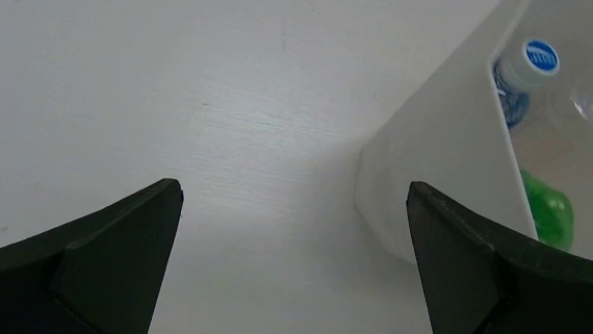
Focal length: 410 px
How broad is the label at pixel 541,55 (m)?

0.018

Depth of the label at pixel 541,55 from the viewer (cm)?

28.2

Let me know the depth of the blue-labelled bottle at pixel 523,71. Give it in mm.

286

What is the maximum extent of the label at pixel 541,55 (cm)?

2.7

